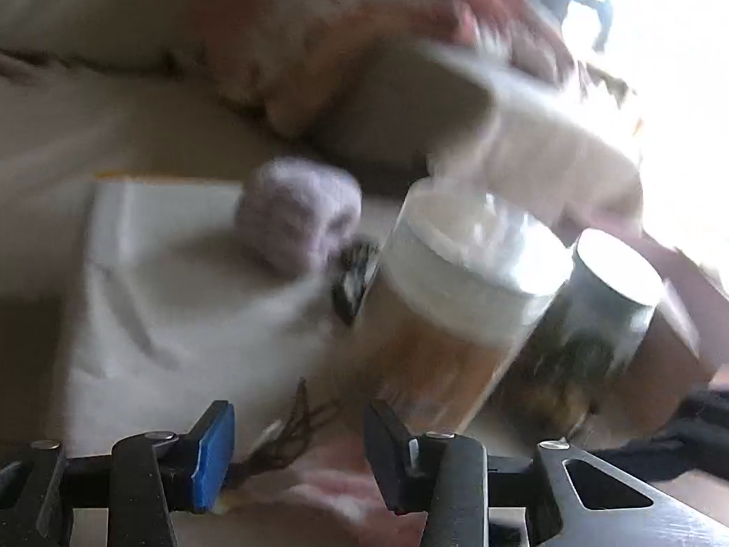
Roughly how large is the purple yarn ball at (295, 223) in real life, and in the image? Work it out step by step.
Physical span: about 7.5 cm
Edges: (280, 276), (314, 161)
Span in pixels = sqrt((314 - 280)^2 + (276 - 161)^2) = 120 px
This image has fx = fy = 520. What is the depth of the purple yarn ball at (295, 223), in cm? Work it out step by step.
Distance from the camera = focal length * physical span / span in pixels = 520 * 7.5 / 120 = 32.5 cm
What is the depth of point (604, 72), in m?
1.877
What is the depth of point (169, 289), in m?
0.270
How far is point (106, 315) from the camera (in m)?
0.241
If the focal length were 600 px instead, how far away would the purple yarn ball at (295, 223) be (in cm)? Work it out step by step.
Distance from the camera = focal length * physical span / span in pixels = 600 * 7.5 / 120 = 37.5 cm
